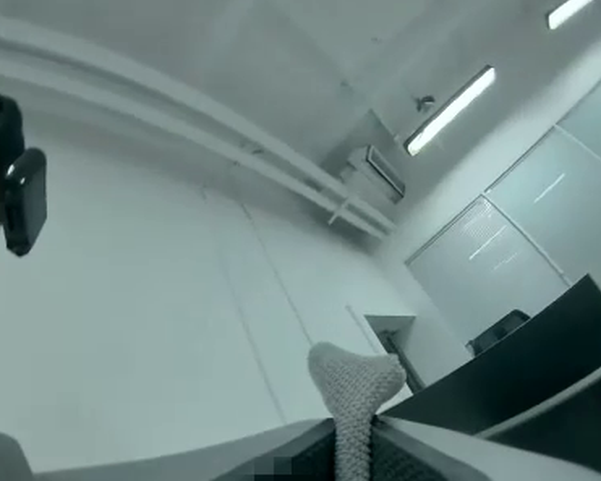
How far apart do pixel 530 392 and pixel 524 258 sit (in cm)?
237.5

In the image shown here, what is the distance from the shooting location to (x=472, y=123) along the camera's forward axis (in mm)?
2530

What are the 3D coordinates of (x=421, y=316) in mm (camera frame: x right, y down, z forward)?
(1314, 795, 2352)

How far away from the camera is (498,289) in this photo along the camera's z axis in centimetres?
190.5

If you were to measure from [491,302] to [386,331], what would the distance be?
3.704 ft

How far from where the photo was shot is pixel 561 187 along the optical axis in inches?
65.85

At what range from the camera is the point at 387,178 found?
266.0cm

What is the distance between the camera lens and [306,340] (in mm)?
1100

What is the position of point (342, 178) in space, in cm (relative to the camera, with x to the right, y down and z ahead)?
(42.5, -65.1, 257.9)

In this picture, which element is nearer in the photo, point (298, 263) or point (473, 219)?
point (298, 263)

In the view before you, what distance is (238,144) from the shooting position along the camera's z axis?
1981 millimetres

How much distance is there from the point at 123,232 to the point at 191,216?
42.1cm

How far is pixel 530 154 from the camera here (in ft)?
6.45

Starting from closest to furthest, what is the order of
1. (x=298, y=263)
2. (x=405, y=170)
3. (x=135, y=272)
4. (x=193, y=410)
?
(x=193, y=410), (x=135, y=272), (x=298, y=263), (x=405, y=170)

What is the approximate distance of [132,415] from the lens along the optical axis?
48.2 centimetres

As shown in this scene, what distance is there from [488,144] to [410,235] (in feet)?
4.68

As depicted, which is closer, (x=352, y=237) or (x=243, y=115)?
(x=243, y=115)

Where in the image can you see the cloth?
(352,374)
